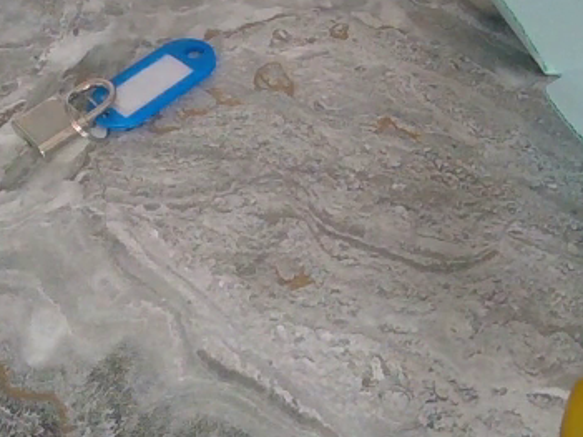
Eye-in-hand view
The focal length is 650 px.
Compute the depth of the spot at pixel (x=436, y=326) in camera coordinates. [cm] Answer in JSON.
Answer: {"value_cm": 17.1}
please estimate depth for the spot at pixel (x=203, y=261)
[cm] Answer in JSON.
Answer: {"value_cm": 17.7}
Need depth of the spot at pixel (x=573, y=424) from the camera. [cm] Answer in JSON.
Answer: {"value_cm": 9.7}
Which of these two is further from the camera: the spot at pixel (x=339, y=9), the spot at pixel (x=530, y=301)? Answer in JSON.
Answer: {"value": "spot at pixel (x=339, y=9)"}
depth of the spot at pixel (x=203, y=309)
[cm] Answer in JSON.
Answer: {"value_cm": 16.9}
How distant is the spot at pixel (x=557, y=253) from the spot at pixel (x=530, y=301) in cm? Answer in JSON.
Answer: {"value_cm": 1.8}
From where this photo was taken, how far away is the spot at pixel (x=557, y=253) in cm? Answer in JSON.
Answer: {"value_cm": 18.5}
